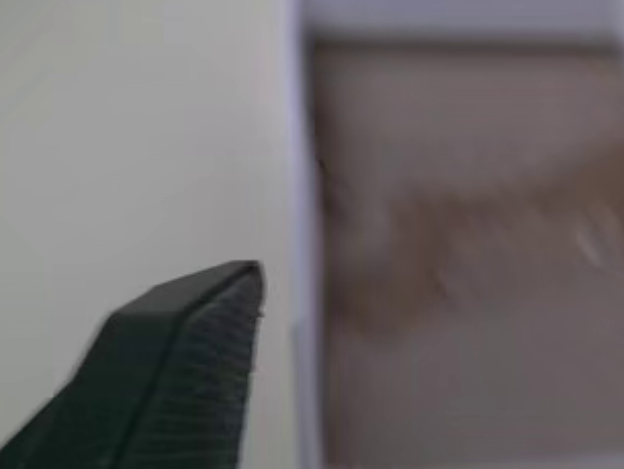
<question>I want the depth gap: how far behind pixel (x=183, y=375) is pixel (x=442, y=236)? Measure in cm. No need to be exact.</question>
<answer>9 centimetres.</answer>
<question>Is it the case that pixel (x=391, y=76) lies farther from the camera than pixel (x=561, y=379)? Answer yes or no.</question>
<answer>Yes.</answer>
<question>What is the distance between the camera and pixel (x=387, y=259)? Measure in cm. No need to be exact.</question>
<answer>16 centimetres.</answer>
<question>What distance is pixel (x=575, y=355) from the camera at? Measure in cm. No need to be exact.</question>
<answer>15 centimetres.</answer>
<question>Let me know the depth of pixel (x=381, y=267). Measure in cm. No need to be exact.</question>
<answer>16 centimetres.</answer>
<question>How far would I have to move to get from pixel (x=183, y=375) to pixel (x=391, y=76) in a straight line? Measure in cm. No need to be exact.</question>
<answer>11 centimetres.</answer>
